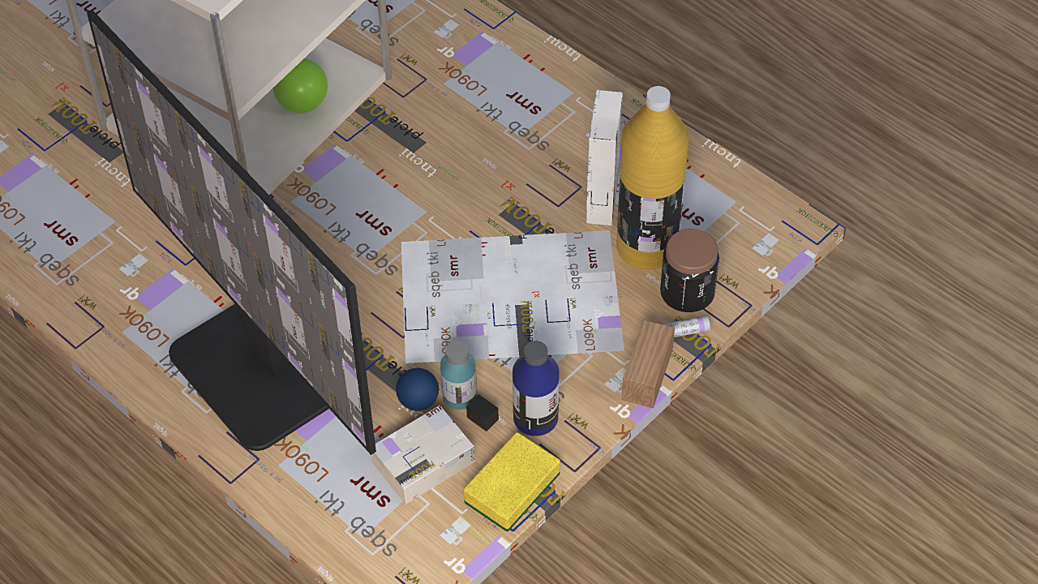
Q: distance between the block seen at (x=648, y=363) and the bottle seen at (x=535, y=390) (m)? No need to be exact.

0.2 m.

Could you check if the bottle seen at (x=535, y=390) is closer to the camera than 1 m?
(A) No
(B) Yes

A

Which would the camera see as farther away: the point at (x=796, y=319) or the block seen at (x=648, y=363)?
(A) the block seen at (x=648, y=363)
(B) the point at (x=796, y=319)

B

Find the distance between the point at (x=238, y=408) and the camera.
(A) 4.5 m
(B) 2.5 m

B

How much distance separates the camera from the point at (x=217, y=221)?
(A) 2.3 m
(B) 1.1 m

A

